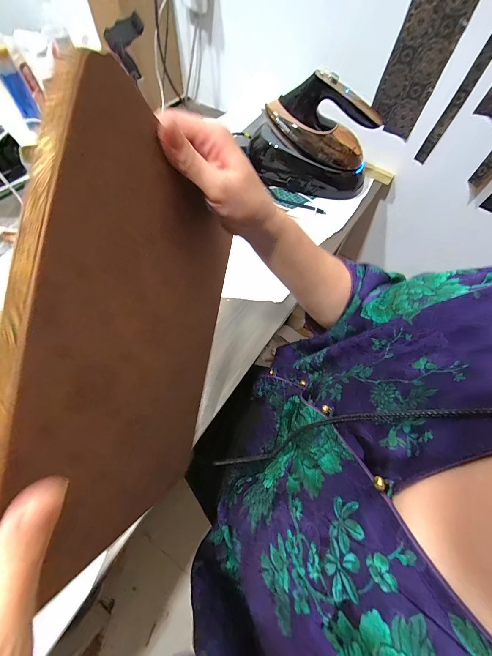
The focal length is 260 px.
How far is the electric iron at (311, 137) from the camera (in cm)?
67.2
